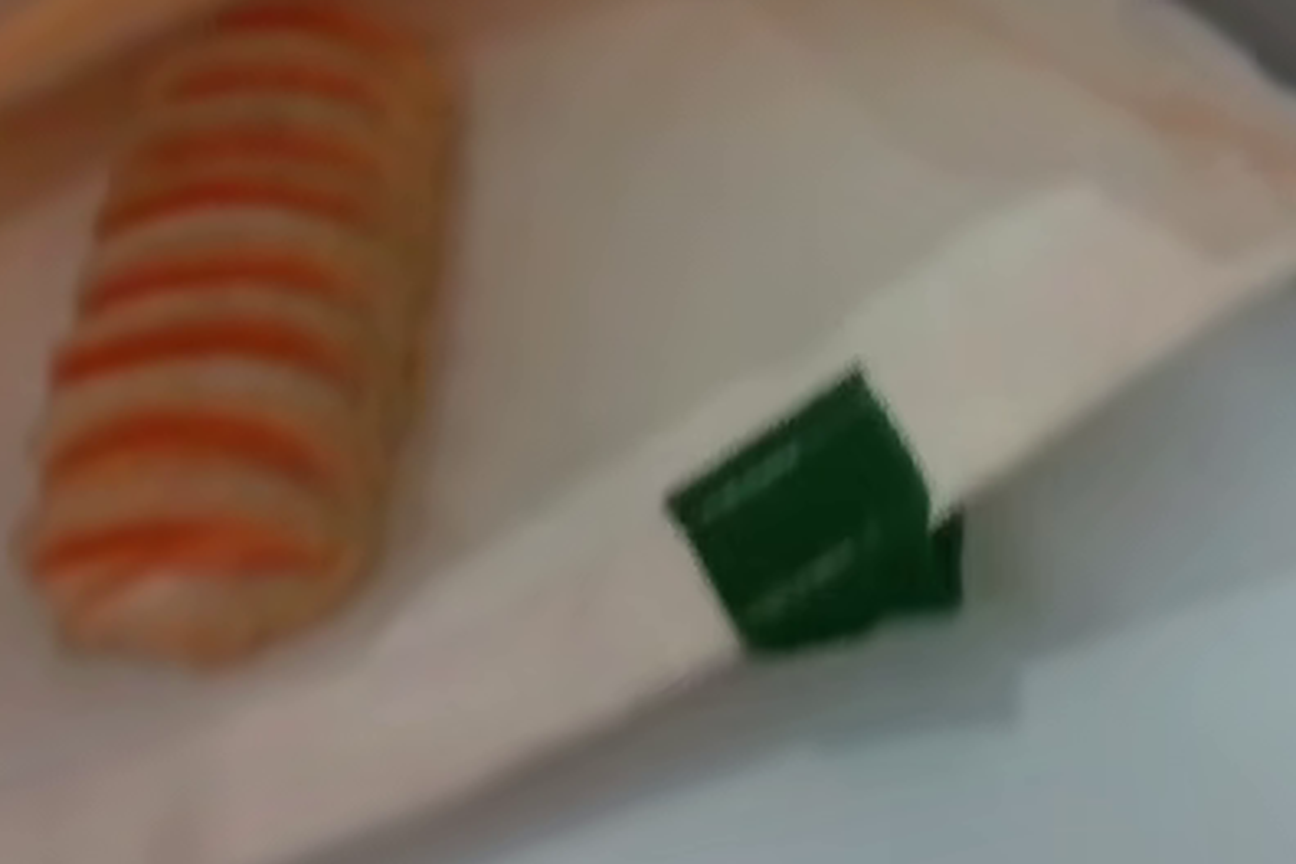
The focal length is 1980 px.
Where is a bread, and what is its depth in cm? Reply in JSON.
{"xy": [234, 319], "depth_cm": 34.2}
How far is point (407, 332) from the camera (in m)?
0.36
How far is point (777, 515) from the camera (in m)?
0.31
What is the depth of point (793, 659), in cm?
32.7
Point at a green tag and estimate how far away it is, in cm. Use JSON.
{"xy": [819, 512], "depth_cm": 31.0}
